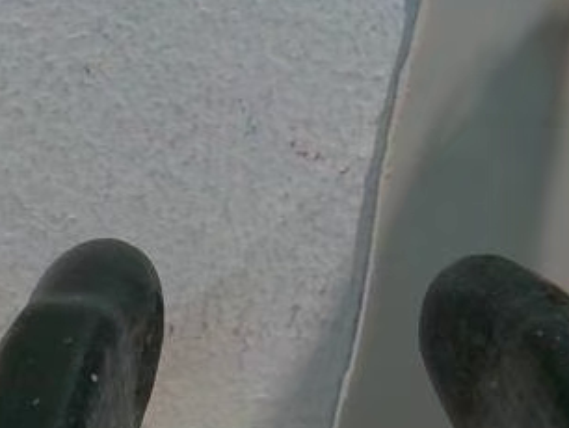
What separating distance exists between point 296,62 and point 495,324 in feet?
0.24

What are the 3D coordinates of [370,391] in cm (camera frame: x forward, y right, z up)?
(17.8, 2.0, -4.2)

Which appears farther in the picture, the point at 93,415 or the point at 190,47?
the point at 190,47

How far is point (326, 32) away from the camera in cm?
14.3

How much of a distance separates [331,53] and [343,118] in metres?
0.01

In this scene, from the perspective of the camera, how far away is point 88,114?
0.440 feet

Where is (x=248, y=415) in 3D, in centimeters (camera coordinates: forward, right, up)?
(17.0, -0.8, -4.6)

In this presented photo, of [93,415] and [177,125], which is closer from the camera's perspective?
[93,415]

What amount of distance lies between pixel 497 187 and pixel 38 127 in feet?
0.32

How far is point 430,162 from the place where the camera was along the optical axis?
15.9 cm

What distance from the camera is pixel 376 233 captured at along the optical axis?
162 mm

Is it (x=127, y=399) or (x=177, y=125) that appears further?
(x=177, y=125)

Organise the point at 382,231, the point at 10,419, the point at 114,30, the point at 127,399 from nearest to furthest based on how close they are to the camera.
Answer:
1. the point at 10,419
2. the point at 127,399
3. the point at 114,30
4. the point at 382,231

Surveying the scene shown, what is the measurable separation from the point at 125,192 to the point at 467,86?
7.2 cm

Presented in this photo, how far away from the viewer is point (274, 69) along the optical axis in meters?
0.14

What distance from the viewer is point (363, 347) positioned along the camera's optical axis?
0.17 meters

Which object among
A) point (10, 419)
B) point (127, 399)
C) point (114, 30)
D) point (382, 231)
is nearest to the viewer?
point (10, 419)

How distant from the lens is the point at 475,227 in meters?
0.17

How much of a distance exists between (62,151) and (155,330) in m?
0.05

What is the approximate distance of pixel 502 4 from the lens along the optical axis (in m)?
0.15

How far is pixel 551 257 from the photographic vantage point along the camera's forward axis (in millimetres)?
177

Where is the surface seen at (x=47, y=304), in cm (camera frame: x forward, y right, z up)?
(7.7, -2.5, -0.9)

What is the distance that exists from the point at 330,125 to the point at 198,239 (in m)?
0.03
